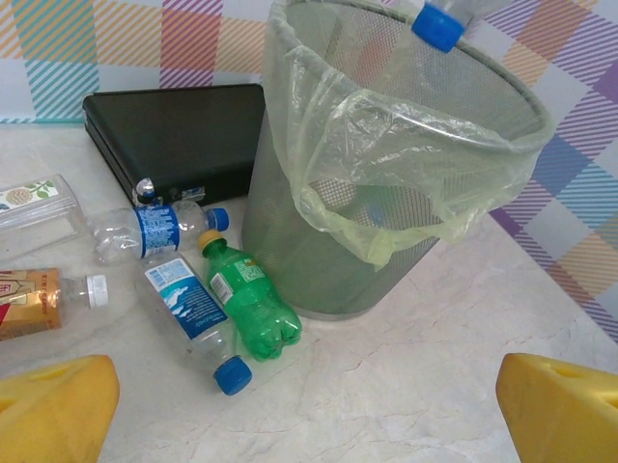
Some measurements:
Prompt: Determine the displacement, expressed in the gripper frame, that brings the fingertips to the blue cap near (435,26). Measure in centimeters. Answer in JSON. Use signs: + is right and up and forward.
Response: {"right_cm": 8.1, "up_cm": 8.5, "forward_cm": 19.8}

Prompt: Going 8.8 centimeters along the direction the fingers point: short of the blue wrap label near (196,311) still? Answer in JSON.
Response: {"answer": true}

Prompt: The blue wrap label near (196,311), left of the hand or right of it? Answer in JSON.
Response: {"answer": "left"}

